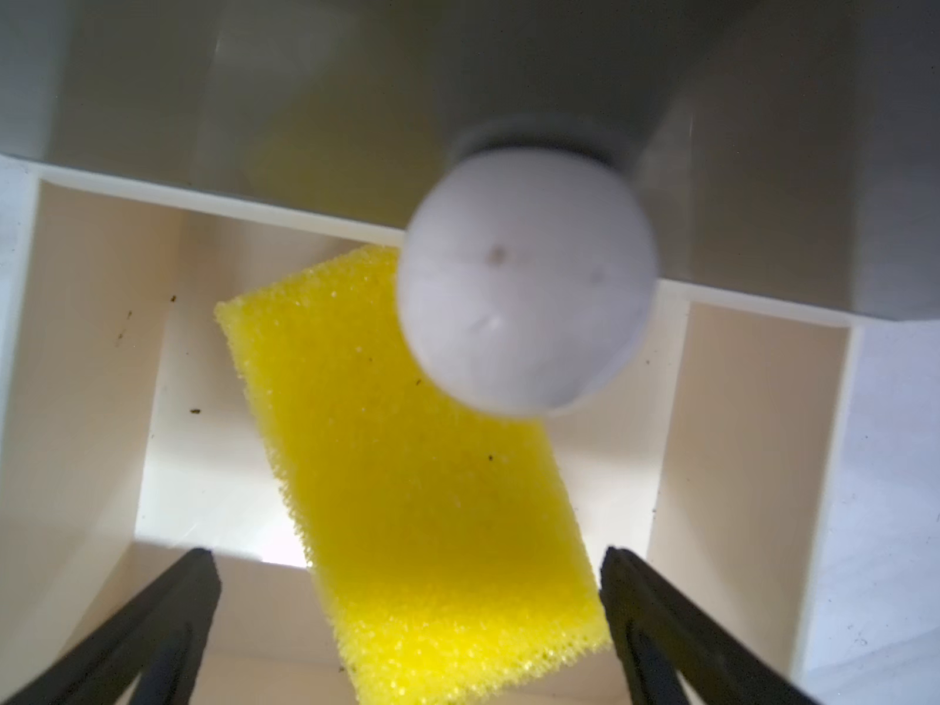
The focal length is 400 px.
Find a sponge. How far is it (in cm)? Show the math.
Position in the image: (425, 493)
Endpoints: (293, 519), (542, 428)
Span in the image = sqrt((542 - 293)^2 + (519 - 428)^2) = 265 px
Physical span ≈ 6.6 cm
Depth = focal length * physical span / span in the image = 400 * 6.6 / 265 = 10.0 cm
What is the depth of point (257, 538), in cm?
14.1
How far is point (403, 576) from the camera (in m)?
0.100
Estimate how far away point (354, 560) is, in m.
0.099
